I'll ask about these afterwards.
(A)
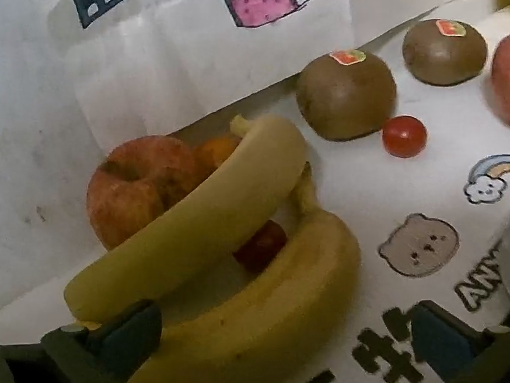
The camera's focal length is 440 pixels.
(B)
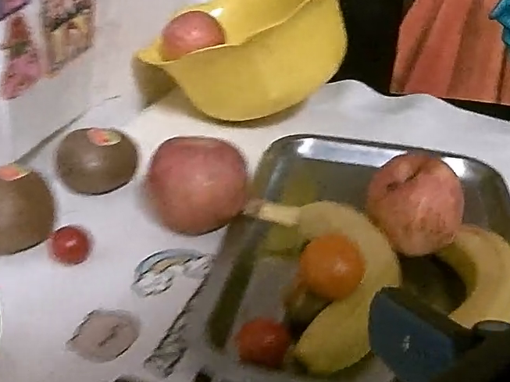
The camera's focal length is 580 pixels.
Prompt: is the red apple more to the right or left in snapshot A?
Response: Left.

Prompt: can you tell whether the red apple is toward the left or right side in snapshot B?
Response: Right.

